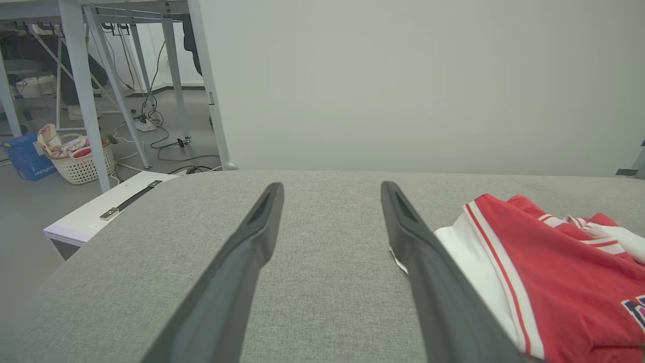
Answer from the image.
1. Taking 500 millimetres as the threshold, is the garment near (544, 273) beyond it from the camera? (Y/N)
N.
2. Depth of the spot at pixel (144, 124) from the viewer? (Unit: mm) Number only.
1765
3. Judge whether the spot at pixel (448, 216) lies more than 200 millimetres away from the camera. (Y/N)
Y.
4. From where the camera is, is the spot at pixel (446, 190) the more distant one compared to the spot at pixel (62, 190)? (Y/N)
N.
5. Please compare the laundry basket near (82, 162) and the spot at pixel (353, 86) and say which is nearer to the camera.
spot at pixel (353, 86)
